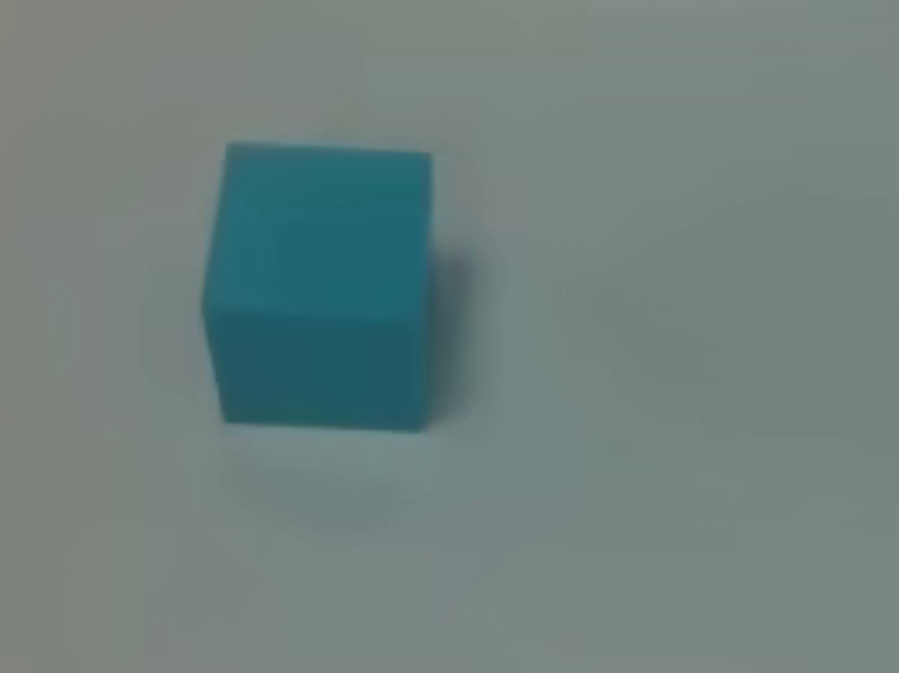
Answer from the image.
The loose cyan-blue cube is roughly 4.1 cm across.
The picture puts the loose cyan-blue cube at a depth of 39.2 cm.
